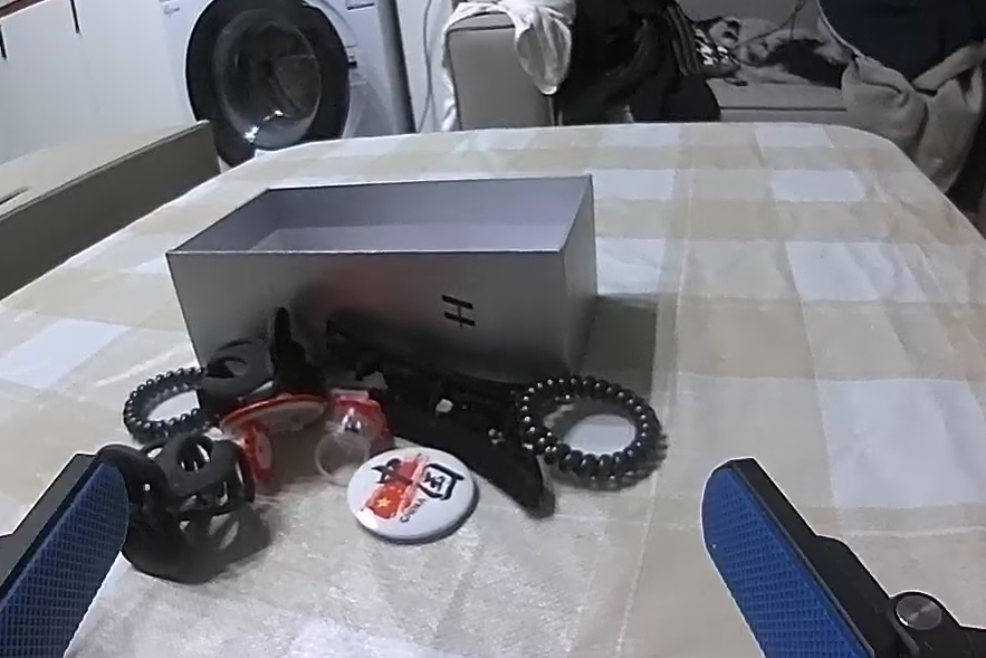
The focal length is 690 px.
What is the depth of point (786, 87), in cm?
114.8
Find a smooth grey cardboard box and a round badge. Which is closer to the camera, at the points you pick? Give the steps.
Smooth grey cardboard box: at (31, 211), depth ≈ 57.1 cm
Round badge: at (410, 494), depth ≈ 22.1 cm
Compare the depths: 22.1 < 57.1
Answer: round badge
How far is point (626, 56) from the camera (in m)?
1.278
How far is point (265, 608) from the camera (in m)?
0.186
